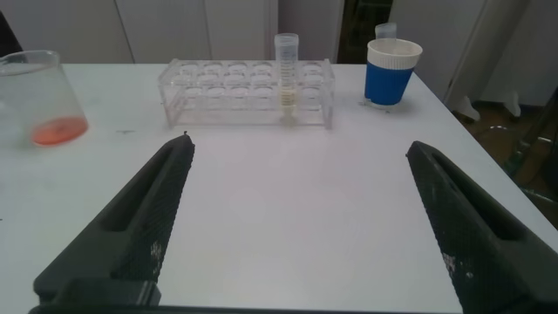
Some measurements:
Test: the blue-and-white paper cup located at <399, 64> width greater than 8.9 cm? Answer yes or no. No.
